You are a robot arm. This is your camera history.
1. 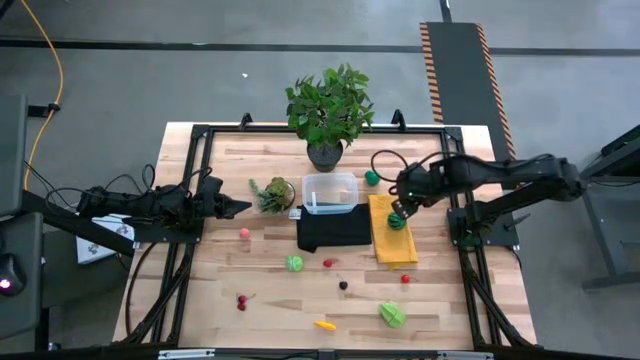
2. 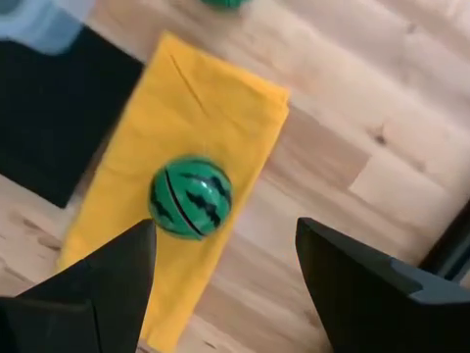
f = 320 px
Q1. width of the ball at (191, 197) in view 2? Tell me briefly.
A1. I'd put it at 0.057 m.

